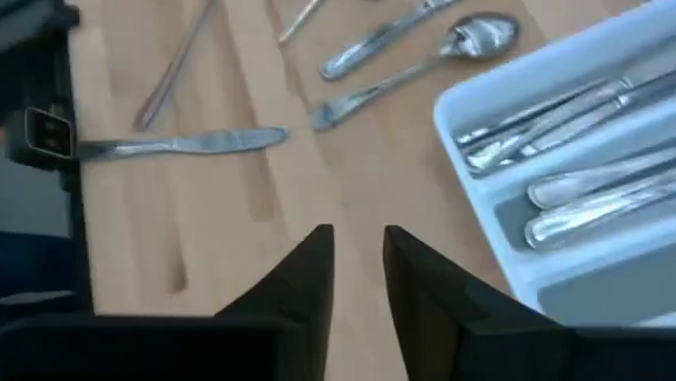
[request] How far is it, along the gripper's heading, from the fingertips to the spoon at pixel (461, 41)?
[reply] 0.218 metres
[request] how much further does the gripper need to advance to be level with the knife at pixel (182, 145)
[reply] 0.233 metres
[request] I need to line up with the spoon at pixel (461, 41). How far sideways?
[reply] right by 0.098 metres
[request] Which side would I find the knife at pixel (182, 145) on relative to my fingers, left or right?
[reply] left
